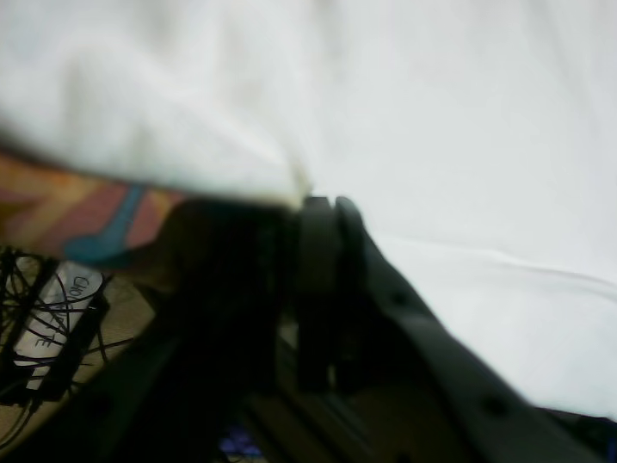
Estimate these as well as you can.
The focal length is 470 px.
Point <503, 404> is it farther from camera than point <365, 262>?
No.
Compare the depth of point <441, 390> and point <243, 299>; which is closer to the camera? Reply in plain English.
That's point <441, 390>.
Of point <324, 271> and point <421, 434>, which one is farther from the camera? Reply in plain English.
Point <324, 271>.
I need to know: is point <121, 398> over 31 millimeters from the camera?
Yes.
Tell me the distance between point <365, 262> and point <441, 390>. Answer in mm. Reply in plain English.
35 millimeters
